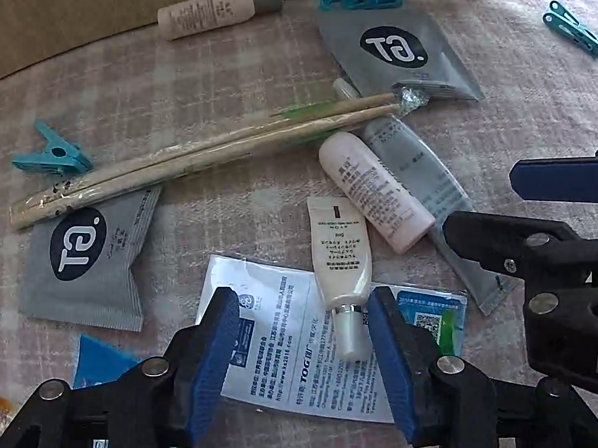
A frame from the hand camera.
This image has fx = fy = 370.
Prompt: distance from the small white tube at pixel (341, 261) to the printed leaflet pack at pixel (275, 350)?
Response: Around 42 mm.

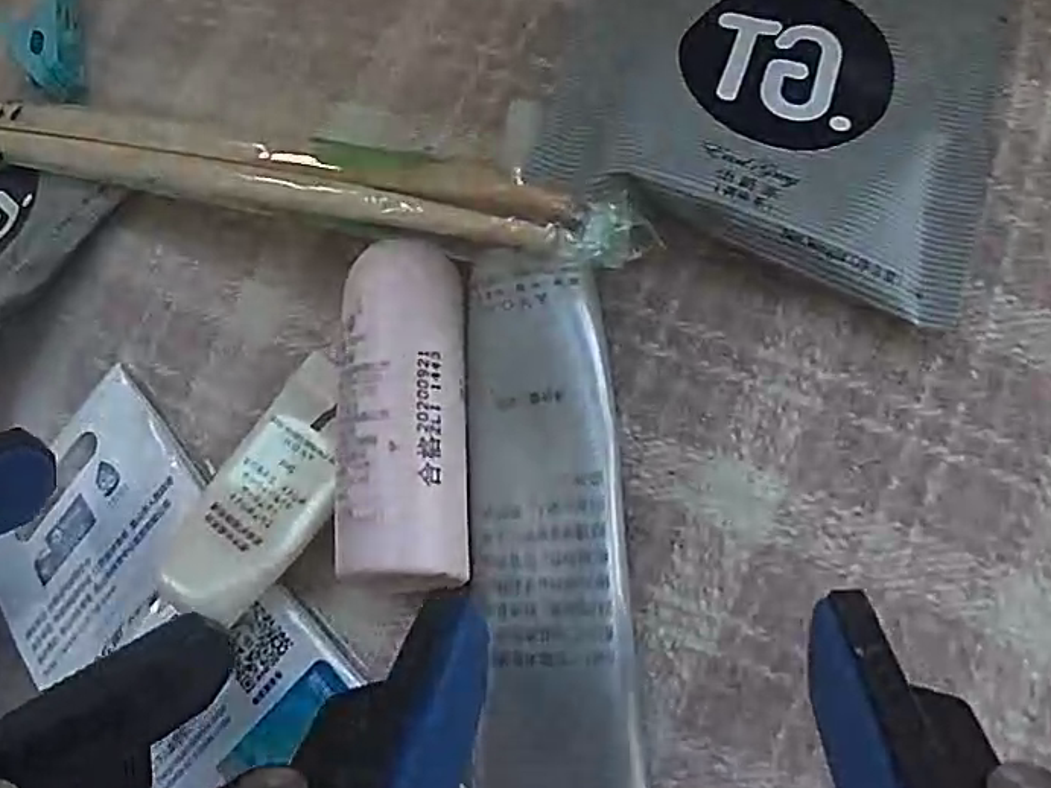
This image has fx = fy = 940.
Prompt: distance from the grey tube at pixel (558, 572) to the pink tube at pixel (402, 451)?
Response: Around 29 mm.

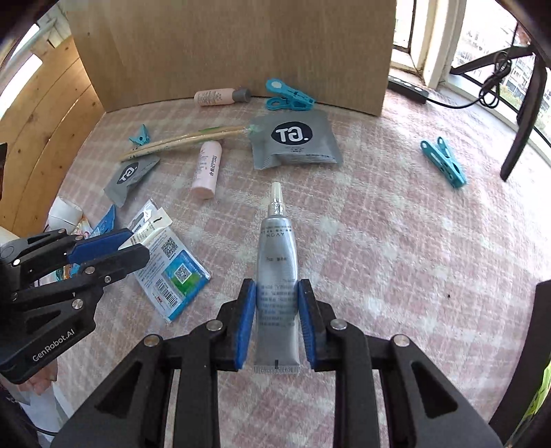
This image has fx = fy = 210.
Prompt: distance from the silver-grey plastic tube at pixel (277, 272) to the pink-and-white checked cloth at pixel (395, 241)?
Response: Around 88 mm.

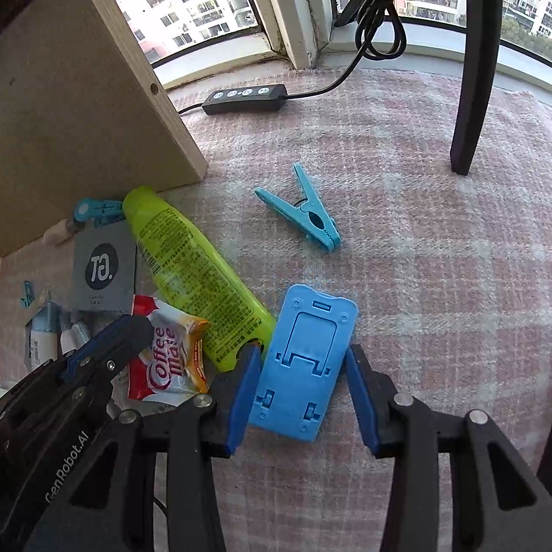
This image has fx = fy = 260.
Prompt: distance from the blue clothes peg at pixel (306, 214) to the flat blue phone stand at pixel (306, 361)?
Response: Around 72 mm.

